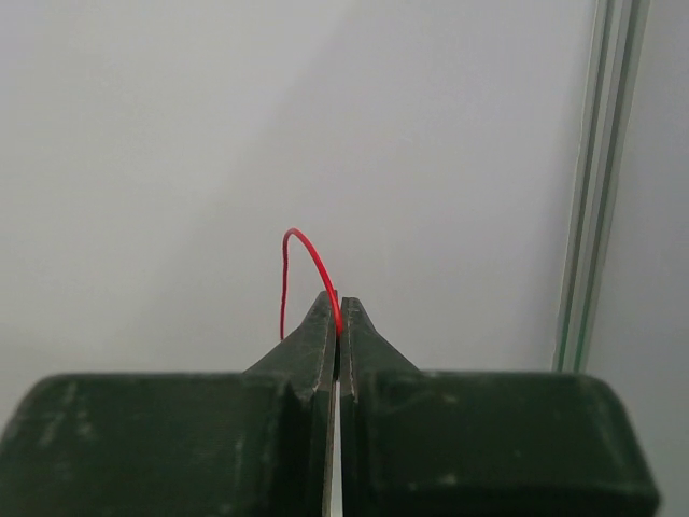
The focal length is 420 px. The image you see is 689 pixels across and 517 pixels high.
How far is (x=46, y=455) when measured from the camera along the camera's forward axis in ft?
0.100

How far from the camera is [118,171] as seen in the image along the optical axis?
37.5 cm

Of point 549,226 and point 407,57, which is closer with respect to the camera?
point 407,57

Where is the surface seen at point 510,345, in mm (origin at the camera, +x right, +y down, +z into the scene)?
(221, 117, 564)

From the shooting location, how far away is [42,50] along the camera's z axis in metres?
0.334

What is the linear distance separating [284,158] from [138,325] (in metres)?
0.228

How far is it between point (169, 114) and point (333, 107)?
14.6 cm

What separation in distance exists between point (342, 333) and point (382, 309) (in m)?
0.390

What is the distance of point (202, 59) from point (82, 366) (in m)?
0.328

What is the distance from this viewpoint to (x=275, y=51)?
0.367 meters

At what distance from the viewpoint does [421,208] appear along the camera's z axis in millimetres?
454

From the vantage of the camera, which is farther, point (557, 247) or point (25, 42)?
point (557, 247)

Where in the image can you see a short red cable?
(285, 264)

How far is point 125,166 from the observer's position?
0.375 meters

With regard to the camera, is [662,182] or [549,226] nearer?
[662,182]

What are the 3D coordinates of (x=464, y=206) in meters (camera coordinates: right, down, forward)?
(0.130, -0.057, 0.464)

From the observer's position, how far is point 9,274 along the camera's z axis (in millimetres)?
384

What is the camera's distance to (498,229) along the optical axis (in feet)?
1.593
